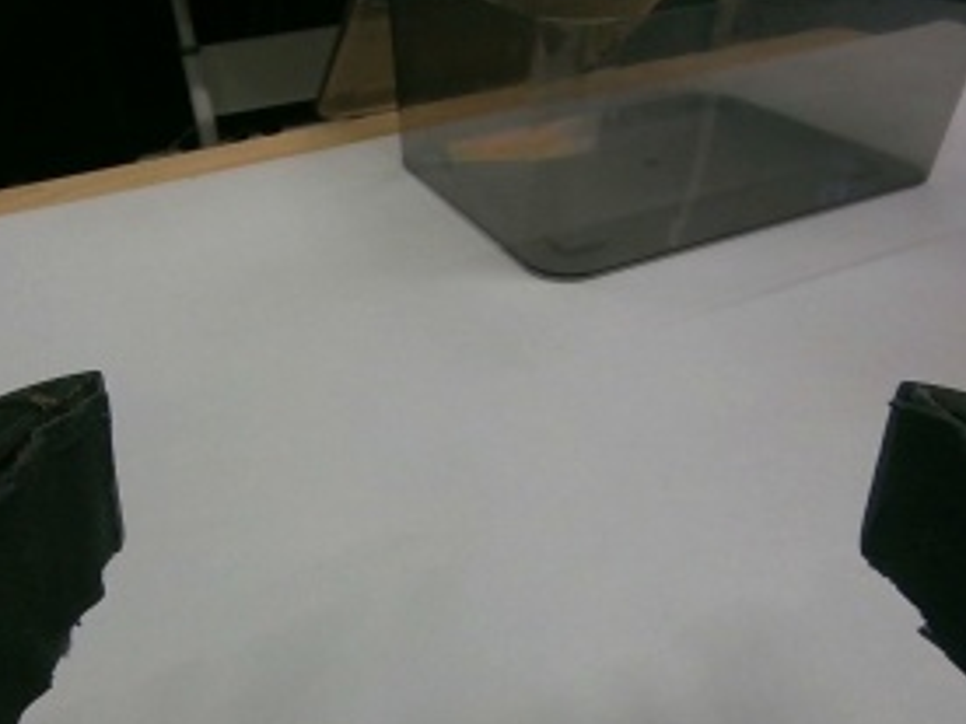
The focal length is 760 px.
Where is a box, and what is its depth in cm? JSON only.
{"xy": [663, 103], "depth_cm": 27.2}
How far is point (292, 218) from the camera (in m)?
0.365
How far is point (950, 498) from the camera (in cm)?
7.9
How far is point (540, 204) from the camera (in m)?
0.290
